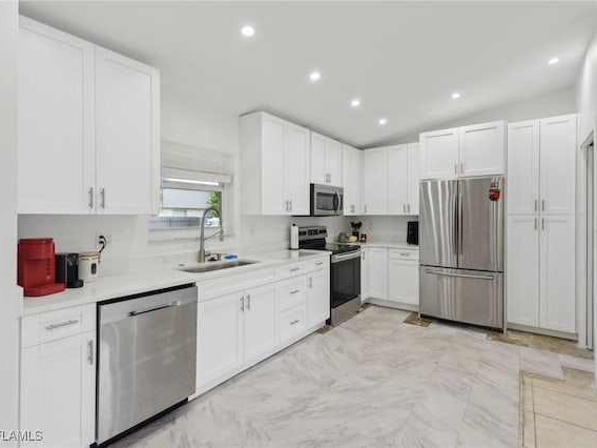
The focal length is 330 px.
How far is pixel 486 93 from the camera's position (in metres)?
3.93

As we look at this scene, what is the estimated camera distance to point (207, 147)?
323cm

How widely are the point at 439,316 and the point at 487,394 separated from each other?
1648 mm

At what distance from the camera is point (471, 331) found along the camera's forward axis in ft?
12.4

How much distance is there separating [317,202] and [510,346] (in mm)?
2618

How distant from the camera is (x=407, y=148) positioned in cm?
476

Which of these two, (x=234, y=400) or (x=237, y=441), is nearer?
(x=237, y=441)

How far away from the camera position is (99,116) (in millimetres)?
2104

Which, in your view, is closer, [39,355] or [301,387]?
[39,355]

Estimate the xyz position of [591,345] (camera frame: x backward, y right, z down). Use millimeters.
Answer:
(-3308, 3016, 1250)

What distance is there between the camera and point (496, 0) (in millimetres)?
2331

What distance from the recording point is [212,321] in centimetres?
248

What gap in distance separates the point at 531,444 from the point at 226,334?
2.11 m

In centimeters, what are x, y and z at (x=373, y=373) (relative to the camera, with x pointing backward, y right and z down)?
(-278, 64, 128)

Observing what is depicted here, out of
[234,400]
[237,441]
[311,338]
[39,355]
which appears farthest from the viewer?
[311,338]

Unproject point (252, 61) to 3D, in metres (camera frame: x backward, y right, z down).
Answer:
(-2.73, -0.38, -1.35)

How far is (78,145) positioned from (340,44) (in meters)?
2.05

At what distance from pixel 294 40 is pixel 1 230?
87.9 inches

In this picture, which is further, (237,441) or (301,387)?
(301,387)

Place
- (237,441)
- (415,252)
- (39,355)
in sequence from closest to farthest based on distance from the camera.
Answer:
1. (39,355)
2. (237,441)
3. (415,252)

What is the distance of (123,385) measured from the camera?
1916mm

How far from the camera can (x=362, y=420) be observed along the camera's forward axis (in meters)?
2.16

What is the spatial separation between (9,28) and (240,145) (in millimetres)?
2383
